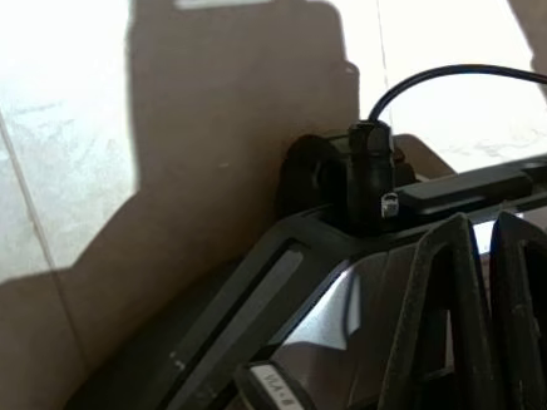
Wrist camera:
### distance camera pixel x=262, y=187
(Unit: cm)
68.3 cm

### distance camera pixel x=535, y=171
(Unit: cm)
51.5 cm

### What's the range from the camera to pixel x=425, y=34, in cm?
71.9 cm

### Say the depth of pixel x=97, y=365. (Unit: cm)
65.5 cm

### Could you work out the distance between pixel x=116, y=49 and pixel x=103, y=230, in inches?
5.1 in

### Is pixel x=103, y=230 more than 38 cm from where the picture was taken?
Yes

